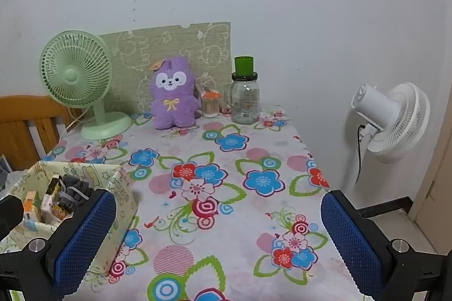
Would 'it's to the right of the green lid' be a correct hint for locating the green desk fan located at column 74, row 61 in this photo?
No.
With the origin at the green desk fan located at column 74, row 61 and x increasing to the left in the image, is the green lid's x coordinate negative or positive?
Negative.
If your gaze crosses the photo side to side and lands on the white floor fan located at column 396, row 118 earlier than the purple plush toy, which edge is it heading toward, right or left?
Left.
In image coordinates where y increases downward, which object has the smaller y value: the green lid or the white floor fan located at column 396, row 118?
The green lid.
Does the purple plush toy sit sideways between the white floor fan located at column 396, row 118 and the image's left edge?
Yes.
